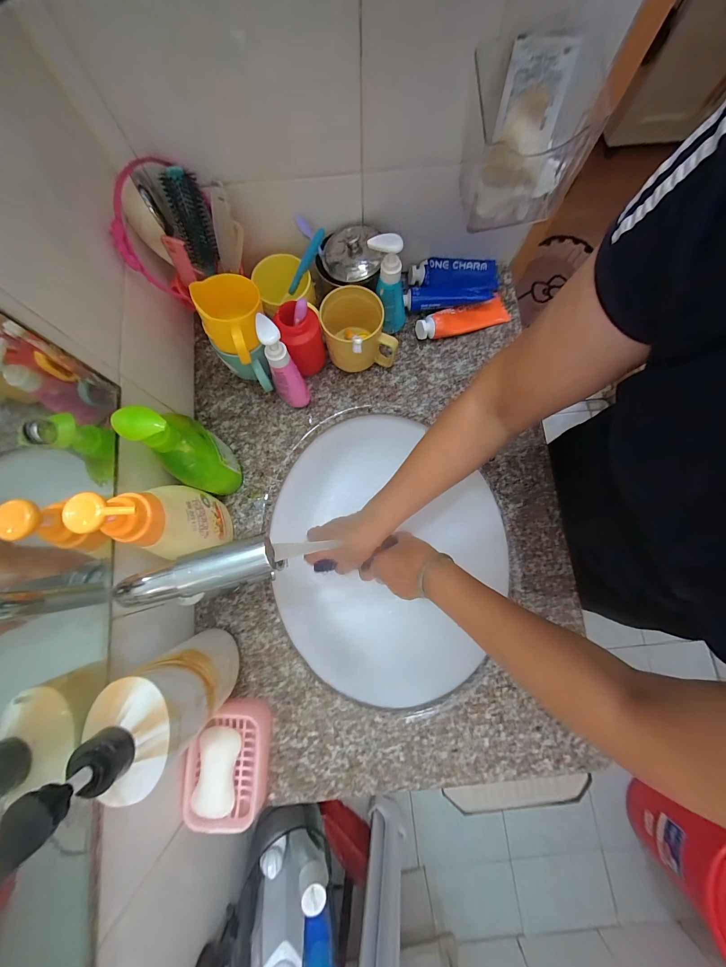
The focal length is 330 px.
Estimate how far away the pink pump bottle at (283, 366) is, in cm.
43.2
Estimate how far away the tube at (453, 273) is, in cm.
53.1
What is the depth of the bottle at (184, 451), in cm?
39.0
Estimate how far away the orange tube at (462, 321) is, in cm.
51.5
